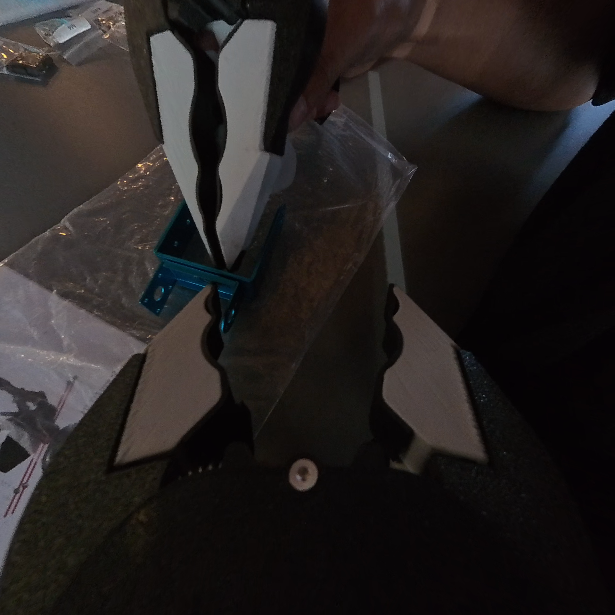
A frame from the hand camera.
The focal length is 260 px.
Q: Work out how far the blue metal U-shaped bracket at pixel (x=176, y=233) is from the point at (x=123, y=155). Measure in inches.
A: Estimated: 3.8 in.
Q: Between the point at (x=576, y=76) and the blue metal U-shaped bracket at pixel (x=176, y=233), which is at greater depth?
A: The point at (x=576, y=76), by depth.
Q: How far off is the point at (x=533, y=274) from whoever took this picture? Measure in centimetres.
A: Maybe 15.3 cm.
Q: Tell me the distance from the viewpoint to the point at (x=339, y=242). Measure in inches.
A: Somewhere near 7.3 in.
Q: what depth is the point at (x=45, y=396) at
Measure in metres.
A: Somewhere near 0.129 m.
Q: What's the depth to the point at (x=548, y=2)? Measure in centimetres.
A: Roughly 18.5 cm from the viewpoint.
